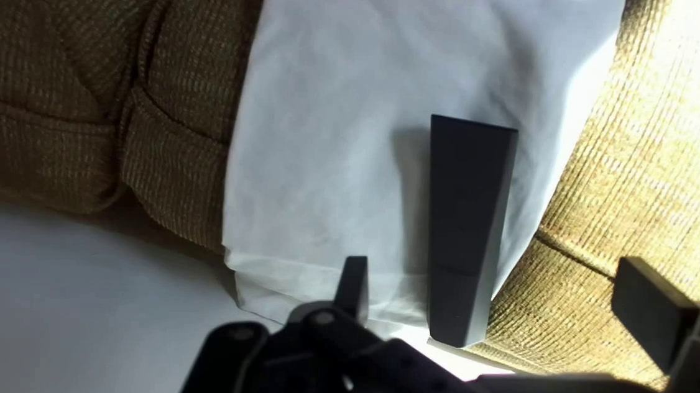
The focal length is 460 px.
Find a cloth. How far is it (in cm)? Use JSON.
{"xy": [324, 156], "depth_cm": 26.3}
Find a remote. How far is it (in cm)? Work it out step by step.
Pixel: (470, 204)
Edge pixels: (428, 228), (501, 238)
Apparent size = sqrt((501 - 428)^2 + (238 - 228)^2) = 74 px
Physical size: about 4.3 cm
Depth = focal length * physical size / apparent size = 460 * 4.3 / 74 = 26.7 cm
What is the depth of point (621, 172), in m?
0.263
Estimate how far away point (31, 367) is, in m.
0.351
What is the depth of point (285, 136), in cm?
25.9
